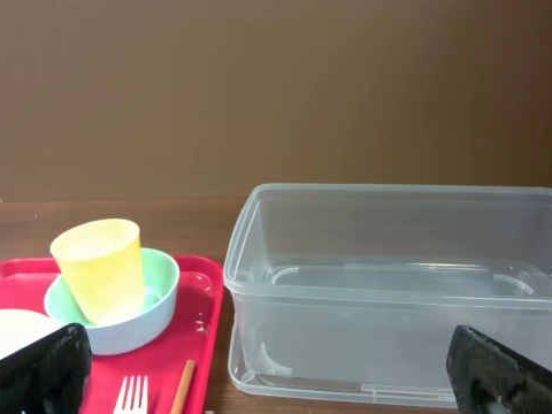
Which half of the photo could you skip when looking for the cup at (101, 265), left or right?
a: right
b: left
a: right
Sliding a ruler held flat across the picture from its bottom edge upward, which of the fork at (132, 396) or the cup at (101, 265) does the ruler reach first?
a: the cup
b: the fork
b: the fork
